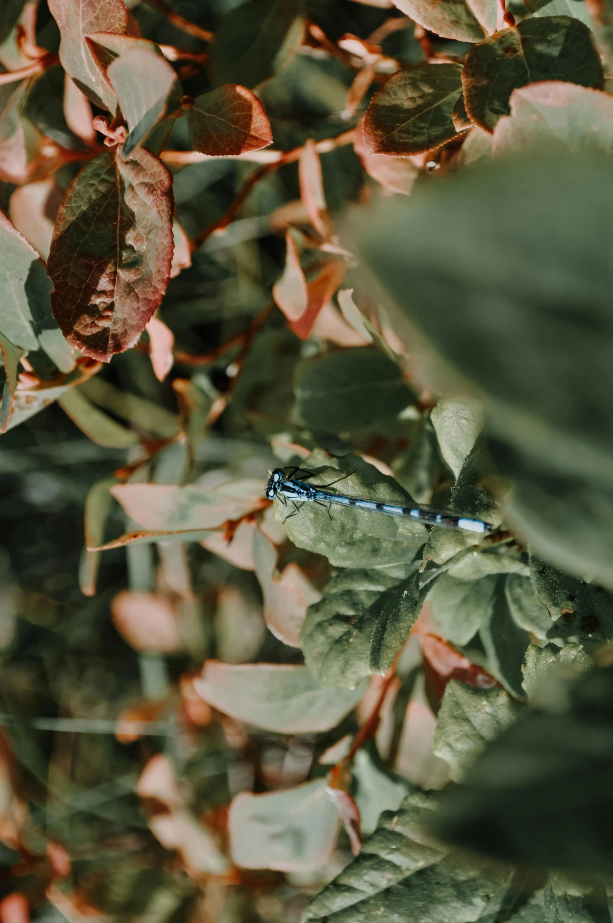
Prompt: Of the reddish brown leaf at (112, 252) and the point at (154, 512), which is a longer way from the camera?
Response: point at (154, 512)

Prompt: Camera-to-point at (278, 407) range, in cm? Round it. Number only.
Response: 18

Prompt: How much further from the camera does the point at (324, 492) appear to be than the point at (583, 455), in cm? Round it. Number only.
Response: 5

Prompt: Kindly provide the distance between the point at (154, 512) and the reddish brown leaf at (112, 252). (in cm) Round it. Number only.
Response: 5

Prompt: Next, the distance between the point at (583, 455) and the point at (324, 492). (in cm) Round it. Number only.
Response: 6

